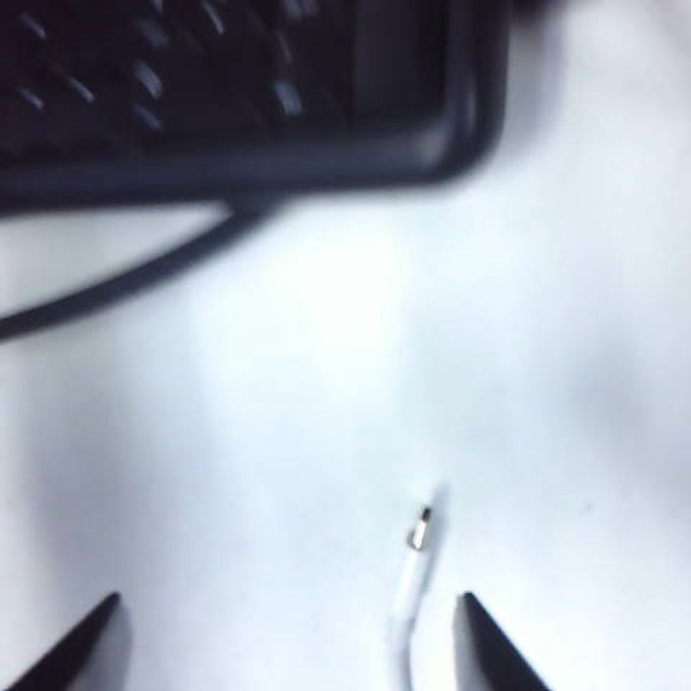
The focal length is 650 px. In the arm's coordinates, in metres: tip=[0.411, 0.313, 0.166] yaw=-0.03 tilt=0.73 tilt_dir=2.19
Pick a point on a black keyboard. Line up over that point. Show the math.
Black keyboard: at (26, 104)
Spot straight below the gripper: (454, 507)
Offset right in the picture ≈ -0.103 m
Offset up in the picture ≈ 0.098 m
Picture right, in the arm's axes = (cos(yaw), sin(yaw)) = (cos(-0.03), sin(-0.03)) = (1.000, -0.030)
Picture up, in the arm's axes = (-sin(yaw), cos(yaw)) = (0.030, 1.000)
Move = offset right × picture right + offset up × picture up = -0.103 × (1.000, -0.030) + 0.098 × (0.030, 1.000) = (-0.100, 0.101) m
New position = tip + move = (0.411, 0.313) + (-0.100, 0.101) = (0.311, 0.414) m
Distance to move = √((-0.100)² + 0.101²) = 0.142 m
Lined up before the move (within 0.02 m)? 0.142 ≥ 0.02, so no
